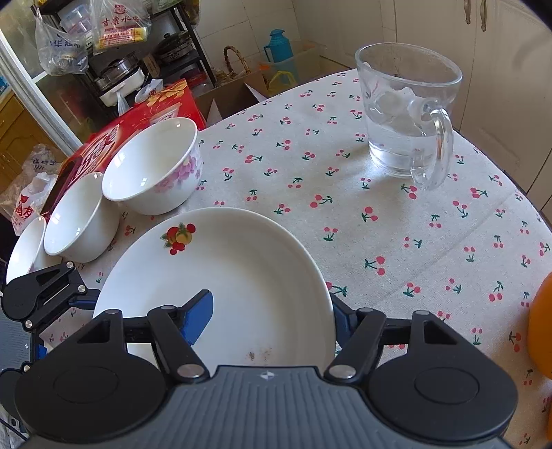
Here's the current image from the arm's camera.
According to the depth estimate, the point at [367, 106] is 166mm from the camera.
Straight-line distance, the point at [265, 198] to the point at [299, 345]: 135mm.
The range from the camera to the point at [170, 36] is 983mm.
